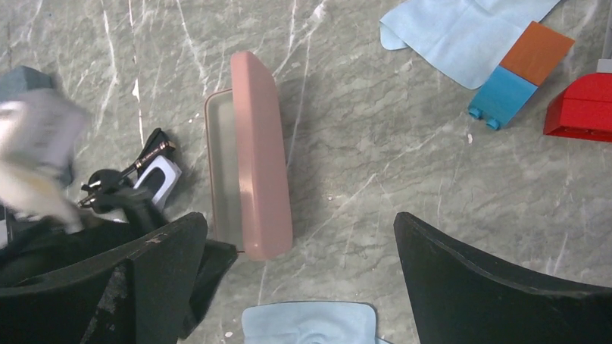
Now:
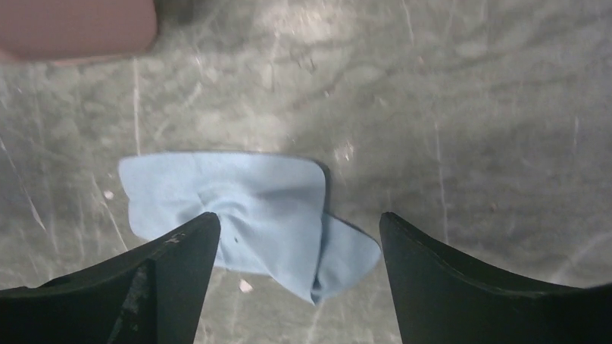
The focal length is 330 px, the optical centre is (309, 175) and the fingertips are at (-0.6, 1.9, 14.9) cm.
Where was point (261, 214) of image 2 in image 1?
[336, 340]
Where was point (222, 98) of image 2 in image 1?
[316, 271]
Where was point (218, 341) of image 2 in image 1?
out of view
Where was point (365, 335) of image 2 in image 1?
out of view
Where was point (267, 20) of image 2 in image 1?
[343, 235]
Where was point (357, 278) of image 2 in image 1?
out of view
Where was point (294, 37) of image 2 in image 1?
[356, 243]
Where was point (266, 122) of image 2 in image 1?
[341, 284]
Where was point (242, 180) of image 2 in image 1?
[326, 318]
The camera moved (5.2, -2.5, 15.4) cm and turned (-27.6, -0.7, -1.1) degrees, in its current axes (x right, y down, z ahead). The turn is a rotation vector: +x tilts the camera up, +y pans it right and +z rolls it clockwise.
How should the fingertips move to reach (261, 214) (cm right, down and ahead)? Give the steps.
In image 1: (336, 340)
Lens distortion: small
Corrected for the turn = (336, 340) rotated by (27.6, 0.7, 1.1) degrees = (336, 170)
Parallax in x = 336 - 261 = 75 px
Pixels from centre = 336 - 309 = 27 px
Depth = (focal length · move right - pixels from centre · move ahead) / parallax = (330 · 5.2 - 27 · 15.4) / 75 = (1716 - 415.8) / 75 = 1300.2 / 75 = 17.3 cm
Right of the camera = (x - centre x) · depth / focal length = (261 - 309) · 17.3 / 330 = -2.5 cm
Down from the camera = (y - centre y) · depth / focal length = (214 - 175) · 17.3 / 330 = 2.0 cm
Offset = (right, down, depth) - fingertips = (-2.5, 2.0, 17.3) - (-0.6, 1.9, 14.9) = (-1.9, 0.1, 2.4) cm
Between the fingers? no
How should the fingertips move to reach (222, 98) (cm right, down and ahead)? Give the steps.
In image 1: (316, 271)
Lens distortion: small
Corrected for the turn = (316, 271) rotated by (27.6, 0.7, 1.1) degrees = (320, 109)
Parallax in x = 320 - 222 = 98 px
Pixels from centre = 320 - 309 = 11 px
Depth = (focal length · move right - pixels from centre · move ahead) / parallax = (330 · 5.2 - 11 · 15.4) / 98 = (1716 - 169.4) / 98 = 1546.6 / 98 = 15.8 cm
Right of the camera = (x - centre x) · depth / focal length = (222 - 309) · 15.8 / 330 = -4.2 cm
Down from the camera = (y - centre y) · depth / focal length = (98 - 175) · 15.8 / 330 = -3.7 cm
Offset = (right, down, depth) - fingertips = (-4.2, -3.7, 15.8) - (-0.6, 1.9, 14.9) = (-3.6, -5.6, 0.9) cm
Between the fingers? no
